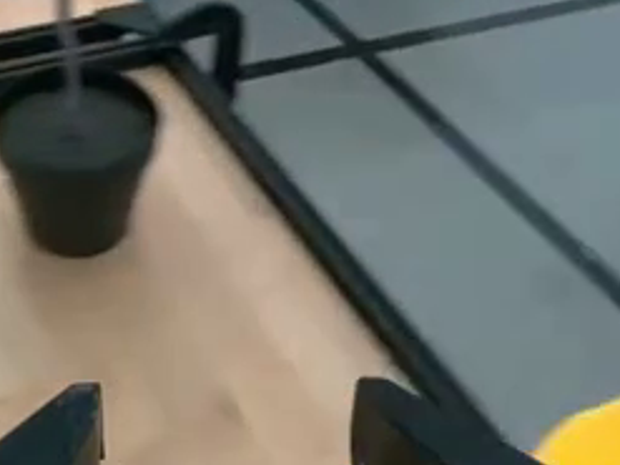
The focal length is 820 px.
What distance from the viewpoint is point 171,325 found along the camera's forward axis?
544 millimetres

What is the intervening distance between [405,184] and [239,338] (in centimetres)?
153.4

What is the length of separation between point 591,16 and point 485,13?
34.6cm

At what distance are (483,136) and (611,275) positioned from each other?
1.657 feet

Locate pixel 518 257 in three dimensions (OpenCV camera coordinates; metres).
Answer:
(0.446, 0.059, 1.930)

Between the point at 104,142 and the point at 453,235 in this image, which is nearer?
the point at 104,142

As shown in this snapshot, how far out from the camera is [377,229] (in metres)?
1.909

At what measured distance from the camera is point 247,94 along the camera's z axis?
221.5 centimetres

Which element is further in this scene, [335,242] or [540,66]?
[540,66]

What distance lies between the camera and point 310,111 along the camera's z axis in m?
2.202

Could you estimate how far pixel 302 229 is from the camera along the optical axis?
0.622 metres

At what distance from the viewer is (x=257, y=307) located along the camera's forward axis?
0.571 metres

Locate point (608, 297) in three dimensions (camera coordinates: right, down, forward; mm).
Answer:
(619, 143, 1888)

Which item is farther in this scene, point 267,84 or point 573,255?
point 267,84

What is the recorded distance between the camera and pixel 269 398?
51.7cm

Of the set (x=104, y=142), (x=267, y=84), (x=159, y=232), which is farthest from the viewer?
(x=267, y=84)

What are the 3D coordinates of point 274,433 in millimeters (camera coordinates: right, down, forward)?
(-22, 123, 499)

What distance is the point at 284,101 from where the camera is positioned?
2.223m

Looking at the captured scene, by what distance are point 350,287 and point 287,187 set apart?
0.108 metres

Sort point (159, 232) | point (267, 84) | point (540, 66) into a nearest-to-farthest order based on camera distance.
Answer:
1. point (159, 232)
2. point (267, 84)
3. point (540, 66)

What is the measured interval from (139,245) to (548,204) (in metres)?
1.637

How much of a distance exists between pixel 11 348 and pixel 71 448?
463mm

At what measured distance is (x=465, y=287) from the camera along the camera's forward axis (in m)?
1.827
